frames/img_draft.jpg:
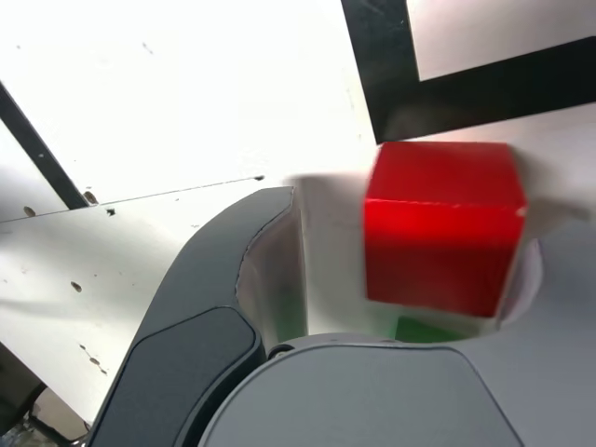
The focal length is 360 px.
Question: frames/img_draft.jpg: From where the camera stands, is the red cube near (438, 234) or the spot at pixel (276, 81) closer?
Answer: The red cube near (438, 234) is in front.

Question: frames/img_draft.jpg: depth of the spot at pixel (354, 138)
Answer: Estimated at 13.3cm.

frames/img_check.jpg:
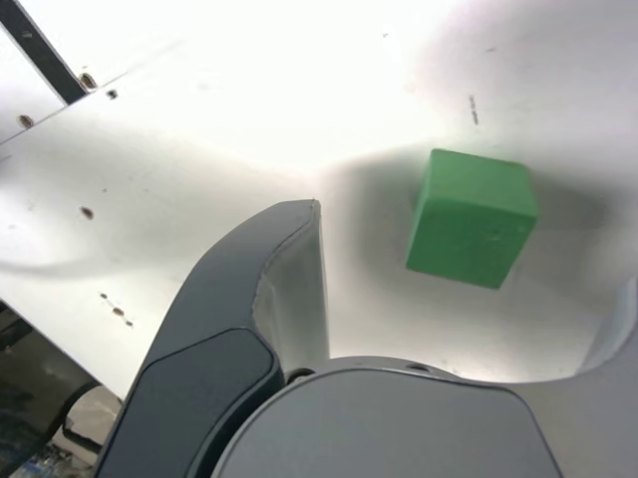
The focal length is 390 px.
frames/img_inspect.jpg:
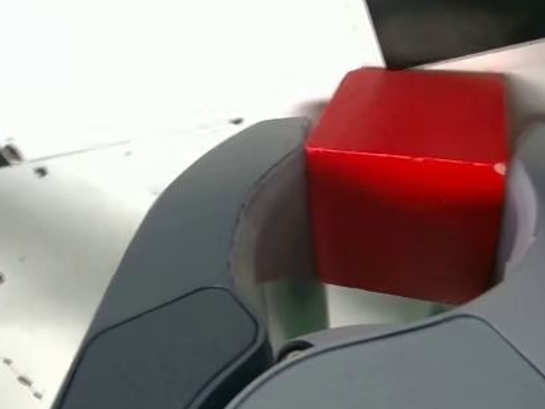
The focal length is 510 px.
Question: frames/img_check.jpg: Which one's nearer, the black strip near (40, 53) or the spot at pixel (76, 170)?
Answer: The black strip near (40, 53), I think.

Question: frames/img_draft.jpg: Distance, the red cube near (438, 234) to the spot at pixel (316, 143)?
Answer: 6.1cm or so.

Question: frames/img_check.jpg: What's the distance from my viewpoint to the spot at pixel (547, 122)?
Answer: 15.3cm, roughly.

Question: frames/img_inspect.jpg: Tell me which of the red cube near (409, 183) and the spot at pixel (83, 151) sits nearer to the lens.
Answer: The red cube near (409, 183), I think.

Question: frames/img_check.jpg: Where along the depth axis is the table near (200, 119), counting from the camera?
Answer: Looks like 19.8cm.

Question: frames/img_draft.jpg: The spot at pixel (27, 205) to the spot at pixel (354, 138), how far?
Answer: approx 21.9cm

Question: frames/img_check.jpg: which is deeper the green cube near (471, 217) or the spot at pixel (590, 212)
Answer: That's the spot at pixel (590, 212).

